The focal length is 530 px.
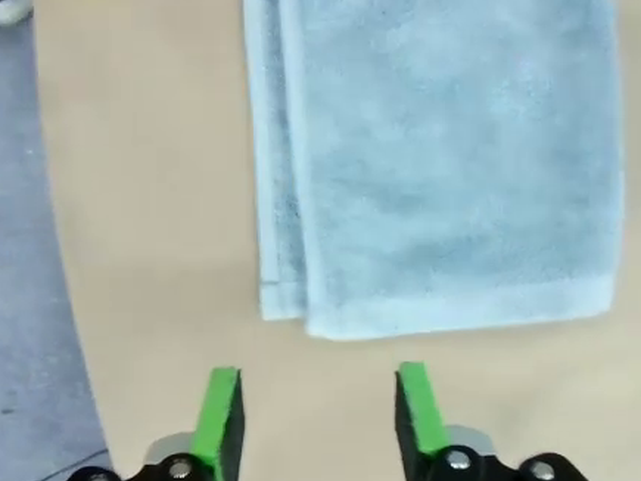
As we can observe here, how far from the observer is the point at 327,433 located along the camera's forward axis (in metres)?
0.267

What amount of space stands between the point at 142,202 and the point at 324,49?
10.6cm

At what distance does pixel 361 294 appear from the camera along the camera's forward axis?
0.250 meters

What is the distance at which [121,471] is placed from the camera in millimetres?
268

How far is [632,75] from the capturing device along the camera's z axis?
0.233m

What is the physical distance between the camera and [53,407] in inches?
47.52

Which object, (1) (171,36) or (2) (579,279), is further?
(2) (579,279)

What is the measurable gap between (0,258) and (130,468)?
3.498ft

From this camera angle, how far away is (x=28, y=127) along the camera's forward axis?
1042 mm

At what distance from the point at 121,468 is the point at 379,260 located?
0.603ft

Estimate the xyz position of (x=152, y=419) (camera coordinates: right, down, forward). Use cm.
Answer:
(-8.8, 9.3, 26.0)

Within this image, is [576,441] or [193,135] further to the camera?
[576,441]

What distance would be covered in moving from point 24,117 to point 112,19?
1011 millimetres

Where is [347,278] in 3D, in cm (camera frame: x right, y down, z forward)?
(1.2, 1.7, 24.7)

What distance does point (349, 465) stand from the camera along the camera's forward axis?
273mm

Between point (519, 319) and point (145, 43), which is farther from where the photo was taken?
point (519, 319)

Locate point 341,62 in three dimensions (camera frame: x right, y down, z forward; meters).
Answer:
(0.009, -0.077, 0.224)

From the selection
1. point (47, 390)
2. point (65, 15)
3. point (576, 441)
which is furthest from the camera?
point (47, 390)

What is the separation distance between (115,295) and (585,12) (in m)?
0.267

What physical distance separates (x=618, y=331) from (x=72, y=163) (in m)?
0.297

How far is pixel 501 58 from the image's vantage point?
22.7 cm

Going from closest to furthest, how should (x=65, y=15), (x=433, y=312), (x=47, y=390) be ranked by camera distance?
1. (x=65, y=15)
2. (x=433, y=312)
3. (x=47, y=390)

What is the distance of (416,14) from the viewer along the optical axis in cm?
22.0
